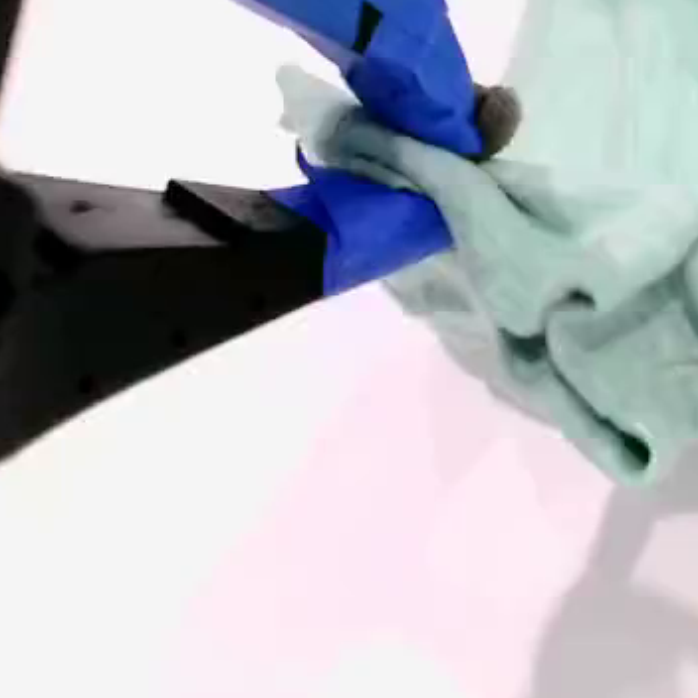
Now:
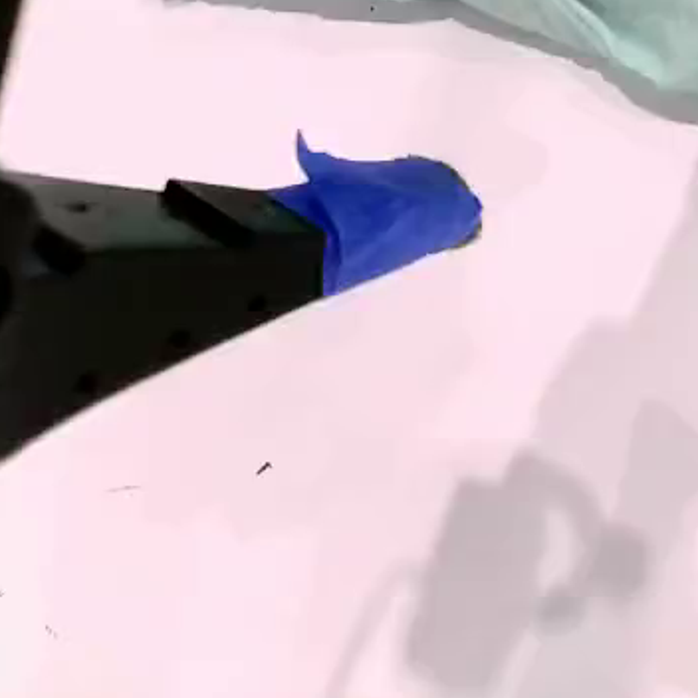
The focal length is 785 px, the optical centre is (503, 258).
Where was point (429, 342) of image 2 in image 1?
out of view
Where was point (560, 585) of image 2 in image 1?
out of view
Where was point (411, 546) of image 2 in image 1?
out of view
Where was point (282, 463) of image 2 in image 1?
out of view
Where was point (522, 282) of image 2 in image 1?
out of view
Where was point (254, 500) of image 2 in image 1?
out of view
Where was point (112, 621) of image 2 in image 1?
out of view
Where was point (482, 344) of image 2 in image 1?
out of view
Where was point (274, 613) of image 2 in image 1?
out of view
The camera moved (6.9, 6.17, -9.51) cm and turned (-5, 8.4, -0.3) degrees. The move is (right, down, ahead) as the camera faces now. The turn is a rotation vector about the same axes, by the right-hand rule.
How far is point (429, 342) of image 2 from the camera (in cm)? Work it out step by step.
Match in image 1: out of view, so can't triangulate
Depth ≈ 18.0 cm
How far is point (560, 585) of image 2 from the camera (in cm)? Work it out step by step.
Match in image 1: out of view, so can't triangulate
Depth ≈ 14.7 cm
